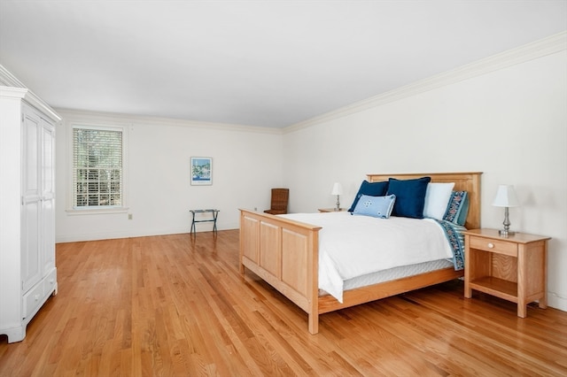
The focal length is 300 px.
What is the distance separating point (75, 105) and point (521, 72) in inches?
256

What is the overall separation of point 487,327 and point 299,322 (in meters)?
1.50

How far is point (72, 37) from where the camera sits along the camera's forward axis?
272cm

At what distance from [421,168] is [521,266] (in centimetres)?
174

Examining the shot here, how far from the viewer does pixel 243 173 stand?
7152 mm

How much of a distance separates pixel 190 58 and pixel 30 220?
2.12m

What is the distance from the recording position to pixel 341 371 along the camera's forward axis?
1824 millimetres

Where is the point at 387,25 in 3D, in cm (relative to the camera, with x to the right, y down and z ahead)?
(89, -139, 253)

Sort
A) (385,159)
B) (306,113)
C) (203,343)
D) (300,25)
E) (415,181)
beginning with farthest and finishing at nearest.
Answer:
(306,113)
(385,159)
(415,181)
(300,25)
(203,343)

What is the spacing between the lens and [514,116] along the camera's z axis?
3.04 meters

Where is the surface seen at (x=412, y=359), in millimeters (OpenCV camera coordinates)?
(844, 1122, 1941)

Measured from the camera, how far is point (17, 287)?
7.12 feet

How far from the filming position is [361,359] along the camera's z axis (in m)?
1.94

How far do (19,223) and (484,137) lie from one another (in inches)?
173

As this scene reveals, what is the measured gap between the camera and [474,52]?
306 cm

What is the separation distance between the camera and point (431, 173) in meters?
3.83

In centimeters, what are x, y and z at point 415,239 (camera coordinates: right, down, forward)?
(126, 48, 281)

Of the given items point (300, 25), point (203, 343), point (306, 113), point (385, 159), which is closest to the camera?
point (203, 343)

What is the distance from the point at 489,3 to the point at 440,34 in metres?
0.47

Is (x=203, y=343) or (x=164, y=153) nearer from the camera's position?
(x=203, y=343)

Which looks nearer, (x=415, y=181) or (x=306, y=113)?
(x=415, y=181)

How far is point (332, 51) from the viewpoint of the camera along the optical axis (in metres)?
3.04
